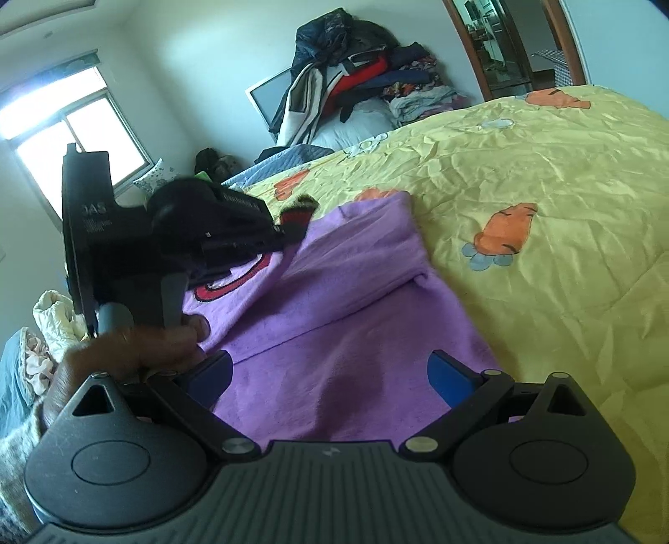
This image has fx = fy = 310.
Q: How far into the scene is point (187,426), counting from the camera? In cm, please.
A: 6
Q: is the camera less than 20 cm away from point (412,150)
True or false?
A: False
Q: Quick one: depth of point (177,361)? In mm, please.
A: 146
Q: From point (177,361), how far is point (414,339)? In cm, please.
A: 15
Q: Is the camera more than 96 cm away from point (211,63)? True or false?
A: True
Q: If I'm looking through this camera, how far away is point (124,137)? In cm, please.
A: 212
